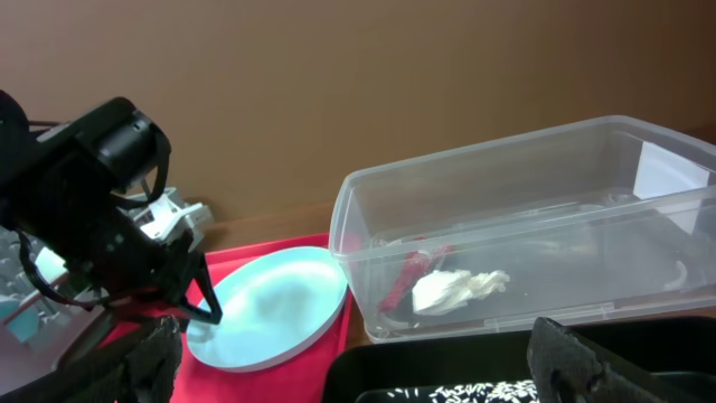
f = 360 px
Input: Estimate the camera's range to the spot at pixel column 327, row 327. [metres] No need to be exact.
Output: 0.35 m.
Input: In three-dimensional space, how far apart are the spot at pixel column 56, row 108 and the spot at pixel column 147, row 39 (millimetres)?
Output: 226 mm.
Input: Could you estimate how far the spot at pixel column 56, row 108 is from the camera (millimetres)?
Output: 626 mm.
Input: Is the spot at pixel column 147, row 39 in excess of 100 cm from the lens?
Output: No.
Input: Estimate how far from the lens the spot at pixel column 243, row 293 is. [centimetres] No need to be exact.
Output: 45 cm.
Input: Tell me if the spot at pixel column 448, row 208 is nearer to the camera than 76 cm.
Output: Yes.
